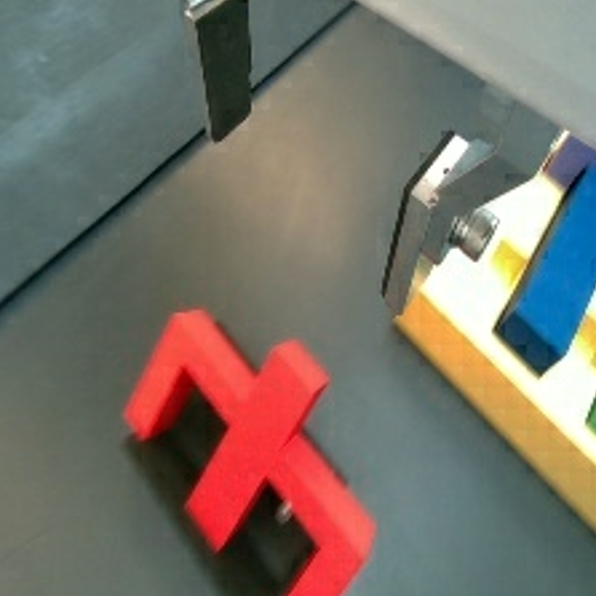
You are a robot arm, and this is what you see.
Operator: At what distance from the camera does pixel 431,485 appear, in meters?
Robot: about 0.314 metres
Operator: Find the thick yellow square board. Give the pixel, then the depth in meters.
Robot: 498,380, 0.302 metres
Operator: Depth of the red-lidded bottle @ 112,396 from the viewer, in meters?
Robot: I can't tell, because I don't see any red-lidded bottle.
